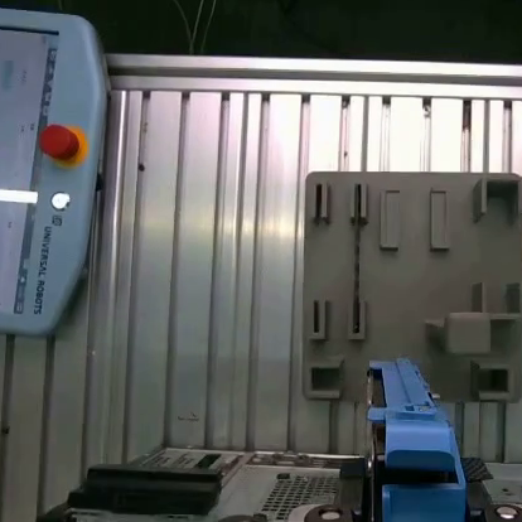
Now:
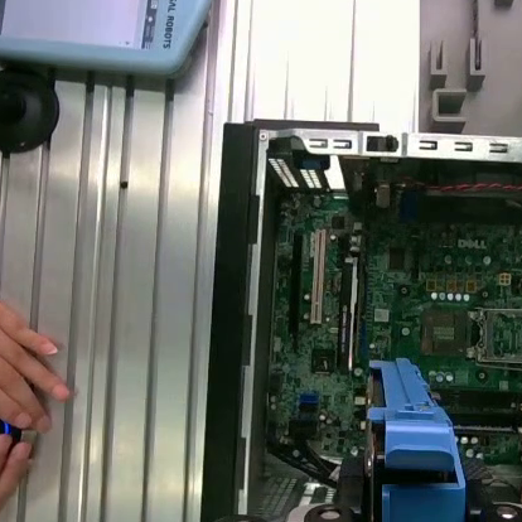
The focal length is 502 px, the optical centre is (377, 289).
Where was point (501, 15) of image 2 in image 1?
[388, 260]
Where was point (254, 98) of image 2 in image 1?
[136, 350]
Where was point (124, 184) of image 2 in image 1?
[5, 430]
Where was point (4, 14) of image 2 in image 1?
out of view
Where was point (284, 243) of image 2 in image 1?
hidden
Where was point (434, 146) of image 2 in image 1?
out of view
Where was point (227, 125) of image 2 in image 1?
[39, 520]
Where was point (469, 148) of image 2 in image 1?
out of view
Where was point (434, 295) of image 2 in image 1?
out of view
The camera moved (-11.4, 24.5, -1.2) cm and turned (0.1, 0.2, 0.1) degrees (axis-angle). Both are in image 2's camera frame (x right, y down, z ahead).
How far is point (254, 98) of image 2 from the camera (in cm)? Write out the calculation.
Match in image 1: (136, 350)
Lens distortion: small
With the camera's turn undone = (136, 350) rotated by (-0.1, -0.2, -0.1) degrees = (134, 351)
Disparity in y = 351 − 98 = 253 px
Pixels from centre = 351 − 289 = 62 px
Depth = (focal length × move down − pixels from centre × move ahead) ÷ disparity = (502 × 24.5 − 62 × (-1.2)) ÷ 253 = (12299 − (-74.4)) ÷ 253 = 12373.4 ÷ 253 = 48.9 cm
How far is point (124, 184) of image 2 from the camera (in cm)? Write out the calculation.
Match in image 1: (5, 430)
Lens distortion: too large to triangulate
Depth by eye ≈ 49.6 cm
